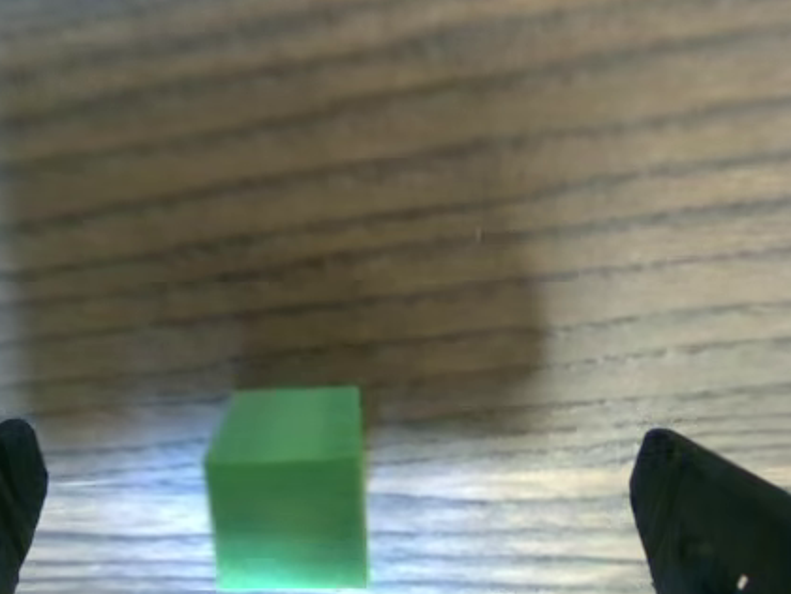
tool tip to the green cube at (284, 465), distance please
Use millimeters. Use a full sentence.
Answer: The green cube at (284, 465) sits 8mm from the gripper's fingertips.
